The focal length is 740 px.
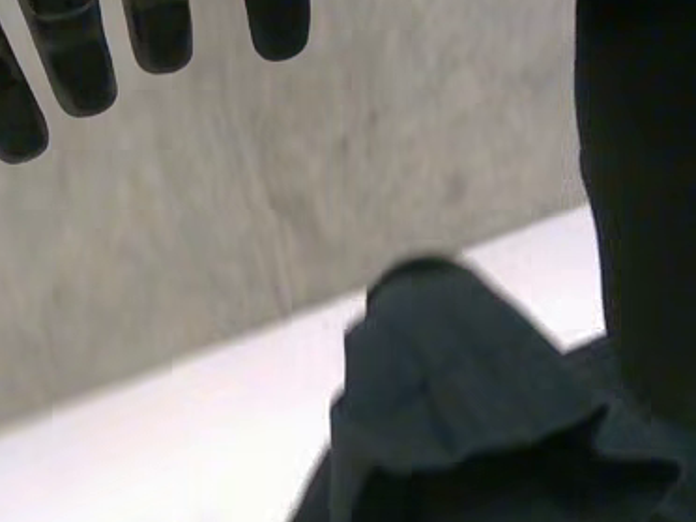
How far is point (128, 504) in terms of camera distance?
1.591ft

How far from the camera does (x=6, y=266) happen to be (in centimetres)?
63.0

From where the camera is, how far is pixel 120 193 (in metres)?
0.66

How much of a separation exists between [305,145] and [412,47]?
14.8cm

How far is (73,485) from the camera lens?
0.53 metres

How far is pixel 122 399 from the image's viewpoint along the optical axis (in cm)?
65.7

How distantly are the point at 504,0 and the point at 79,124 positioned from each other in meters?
0.45

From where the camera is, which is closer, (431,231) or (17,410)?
(17,410)

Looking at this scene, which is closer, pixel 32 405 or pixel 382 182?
pixel 32 405

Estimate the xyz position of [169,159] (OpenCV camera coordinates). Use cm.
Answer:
(-16.5, -9.3, 67.5)

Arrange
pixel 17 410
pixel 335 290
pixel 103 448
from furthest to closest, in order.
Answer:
pixel 335 290, pixel 17 410, pixel 103 448

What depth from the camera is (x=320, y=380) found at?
1.957 feet

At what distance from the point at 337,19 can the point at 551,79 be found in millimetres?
258

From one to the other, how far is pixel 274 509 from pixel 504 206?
0.50 m

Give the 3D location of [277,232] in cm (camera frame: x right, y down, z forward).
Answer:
(-7.0, -2.7, 73.0)

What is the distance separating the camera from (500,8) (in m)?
0.79

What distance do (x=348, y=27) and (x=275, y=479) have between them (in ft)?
1.47

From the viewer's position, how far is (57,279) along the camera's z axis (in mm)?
650

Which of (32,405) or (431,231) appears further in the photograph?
(431,231)

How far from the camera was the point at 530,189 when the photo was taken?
844 mm

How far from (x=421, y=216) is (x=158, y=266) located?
0.930 feet

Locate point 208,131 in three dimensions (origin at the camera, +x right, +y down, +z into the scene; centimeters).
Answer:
(-13.1, -12.0, 68.5)

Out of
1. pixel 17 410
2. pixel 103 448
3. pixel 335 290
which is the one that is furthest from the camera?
pixel 335 290
